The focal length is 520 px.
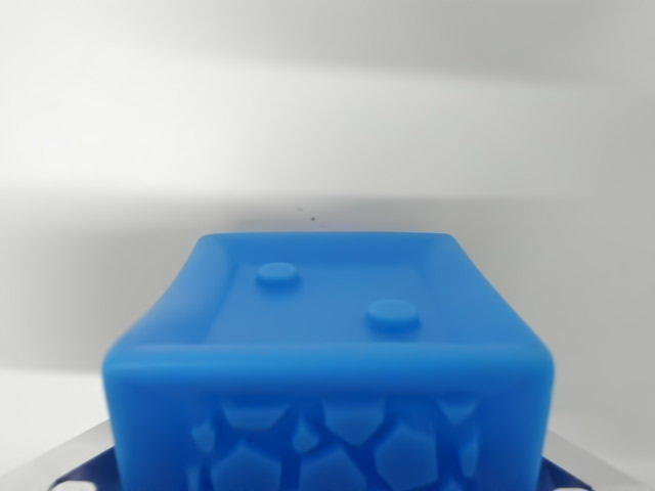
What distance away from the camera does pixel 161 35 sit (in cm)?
10.2

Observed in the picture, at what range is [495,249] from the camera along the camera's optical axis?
115 mm

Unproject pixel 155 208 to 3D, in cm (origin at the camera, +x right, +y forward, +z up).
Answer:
(-3.9, 11.3, 0.9)

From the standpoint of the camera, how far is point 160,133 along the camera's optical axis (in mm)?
108

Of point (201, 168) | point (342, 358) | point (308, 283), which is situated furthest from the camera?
point (201, 168)

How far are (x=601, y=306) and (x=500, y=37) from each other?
6.4 cm

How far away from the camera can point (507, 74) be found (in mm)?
104

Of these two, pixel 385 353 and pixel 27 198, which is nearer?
pixel 385 353

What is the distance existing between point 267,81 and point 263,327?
0.181 feet

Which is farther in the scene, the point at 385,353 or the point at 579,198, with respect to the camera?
the point at 579,198

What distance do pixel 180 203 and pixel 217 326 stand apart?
4.8cm

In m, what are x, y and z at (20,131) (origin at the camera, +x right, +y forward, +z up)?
(-0.065, 0.108, 0.024)

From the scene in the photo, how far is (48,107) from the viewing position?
4.21 inches

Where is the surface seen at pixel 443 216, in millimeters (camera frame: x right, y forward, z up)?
(24, 113, 7)

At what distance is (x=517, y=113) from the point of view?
106mm

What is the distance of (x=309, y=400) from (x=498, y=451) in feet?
0.087

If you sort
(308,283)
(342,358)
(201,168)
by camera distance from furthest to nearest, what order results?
(201,168) → (308,283) → (342,358)

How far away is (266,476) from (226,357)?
0.018 meters

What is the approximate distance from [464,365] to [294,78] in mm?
67

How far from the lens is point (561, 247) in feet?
0.377

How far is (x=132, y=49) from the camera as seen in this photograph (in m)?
0.103

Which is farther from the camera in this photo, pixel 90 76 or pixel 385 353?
pixel 90 76

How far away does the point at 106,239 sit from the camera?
0.115m
